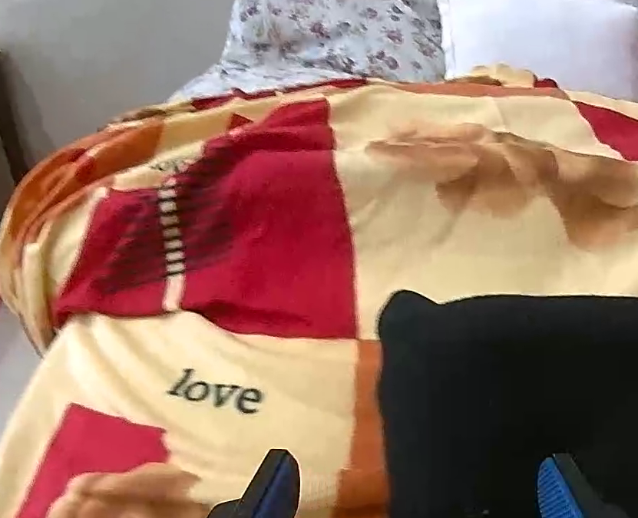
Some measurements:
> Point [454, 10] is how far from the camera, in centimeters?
About 73.0 cm from the camera.
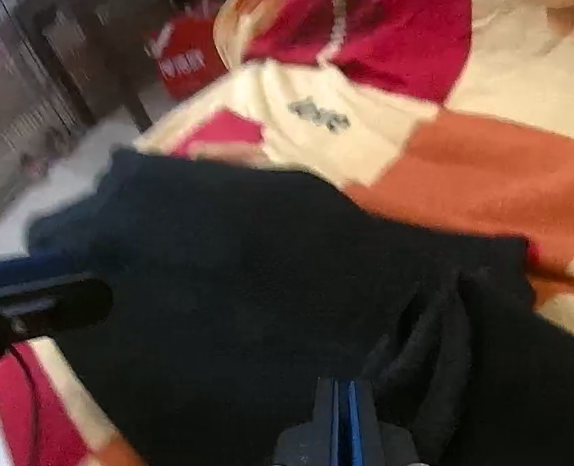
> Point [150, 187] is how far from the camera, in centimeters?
About 25.4 cm from the camera.
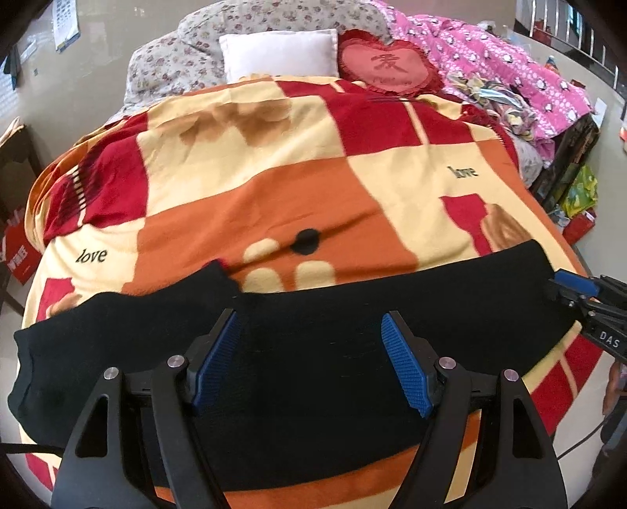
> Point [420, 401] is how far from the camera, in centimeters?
About 6.3 cm from the camera.
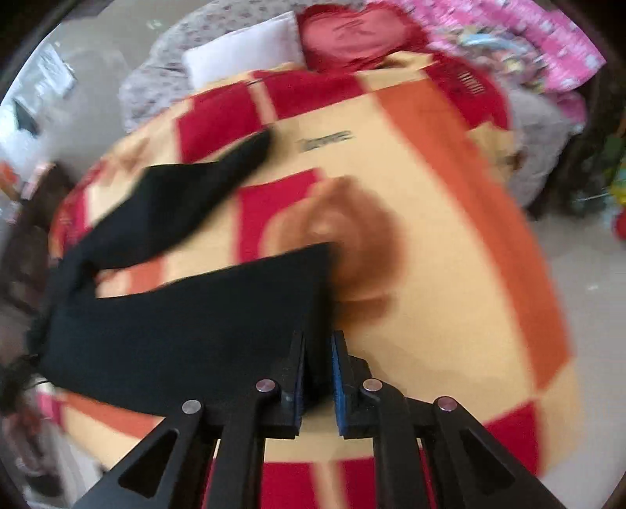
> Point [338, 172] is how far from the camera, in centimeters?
About 20.9 cm from the camera.
